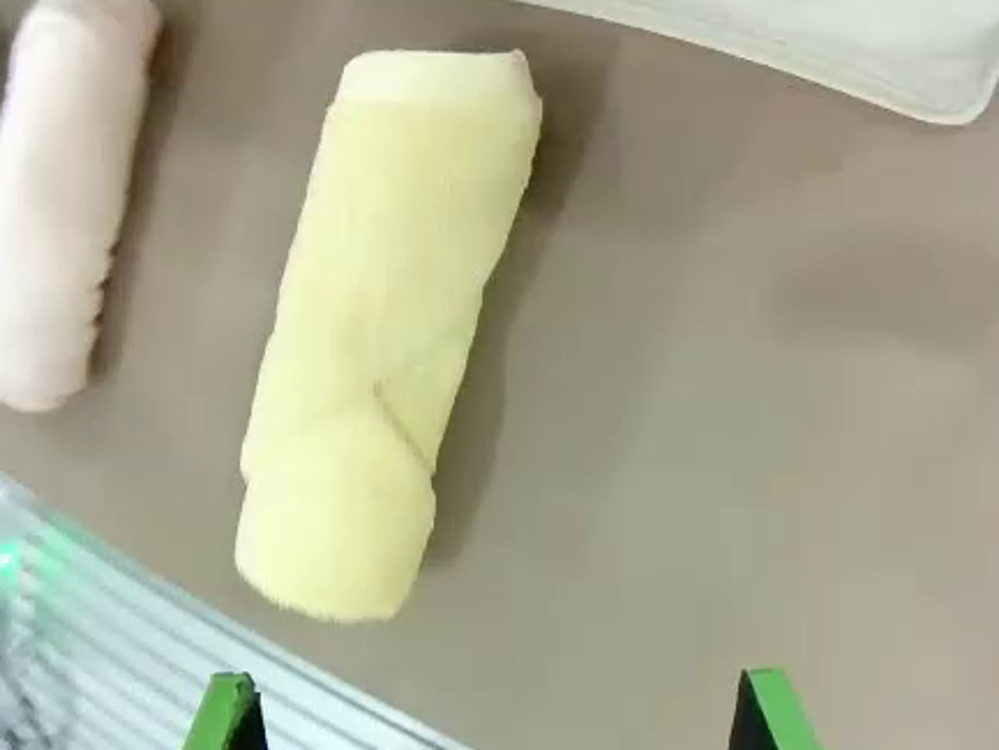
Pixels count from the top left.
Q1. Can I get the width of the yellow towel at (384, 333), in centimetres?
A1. 7.3 centimetres

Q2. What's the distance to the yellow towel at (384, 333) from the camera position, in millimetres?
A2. 286 millimetres

